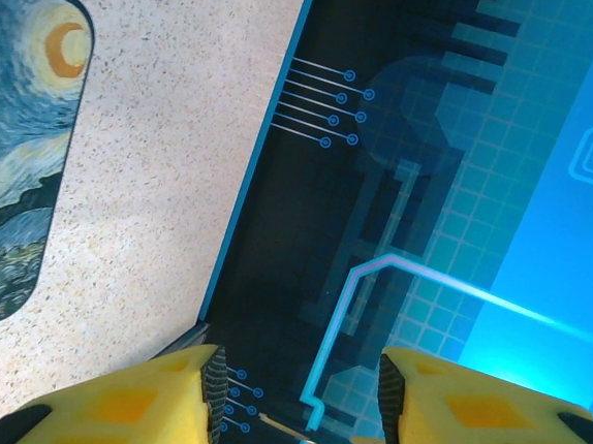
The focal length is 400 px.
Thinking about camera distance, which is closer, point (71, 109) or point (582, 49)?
point (71, 109)

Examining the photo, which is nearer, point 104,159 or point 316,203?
point 104,159

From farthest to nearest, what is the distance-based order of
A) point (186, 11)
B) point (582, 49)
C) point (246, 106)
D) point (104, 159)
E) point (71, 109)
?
1. point (582, 49)
2. point (246, 106)
3. point (186, 11)
4. point (104, 159)
5. point (71, 109)

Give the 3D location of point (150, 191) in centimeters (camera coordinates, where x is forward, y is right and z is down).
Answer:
(37.3, -13.7, -2.8)

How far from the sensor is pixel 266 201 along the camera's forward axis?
67.5 centimetres

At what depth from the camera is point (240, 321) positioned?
703 millimetres

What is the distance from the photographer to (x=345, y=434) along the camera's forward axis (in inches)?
26.93

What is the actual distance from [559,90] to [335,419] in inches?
24.35

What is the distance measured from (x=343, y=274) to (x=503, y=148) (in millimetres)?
308

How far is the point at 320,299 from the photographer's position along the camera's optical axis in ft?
2.205

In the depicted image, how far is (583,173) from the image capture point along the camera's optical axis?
0.572 metres

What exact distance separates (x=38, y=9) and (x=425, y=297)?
61.4 cm

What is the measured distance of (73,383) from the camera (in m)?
0.368

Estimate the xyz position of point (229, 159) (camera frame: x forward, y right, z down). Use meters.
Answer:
(0.530, -0.088, -0.083)

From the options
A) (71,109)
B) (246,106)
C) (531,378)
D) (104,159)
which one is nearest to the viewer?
(71,109)

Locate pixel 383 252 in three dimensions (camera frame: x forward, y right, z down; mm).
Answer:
(643, 139, 48)

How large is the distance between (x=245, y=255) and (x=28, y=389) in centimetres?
40.6

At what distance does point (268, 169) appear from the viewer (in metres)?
0.669

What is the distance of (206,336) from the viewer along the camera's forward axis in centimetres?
71.4

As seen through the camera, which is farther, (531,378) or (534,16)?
(531,378)

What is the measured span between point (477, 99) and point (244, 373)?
588 millimetres

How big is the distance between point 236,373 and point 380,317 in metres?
0.275

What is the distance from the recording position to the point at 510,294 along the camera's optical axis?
1.996 feet
